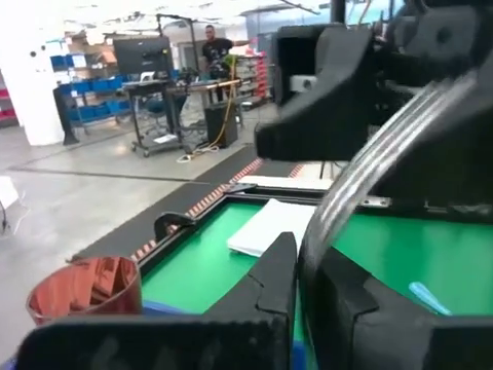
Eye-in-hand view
> How far apart sideways are the gripper tips and the translucent reddish-brown textured plastic cup, and in what direction, in m? Format: JSON Positive means right.
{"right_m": -0.195}
> Guess how far the translucent reddish-brown textured plastic cup is from the lens. Report lengths in m. Format: JSON
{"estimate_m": 0.347}
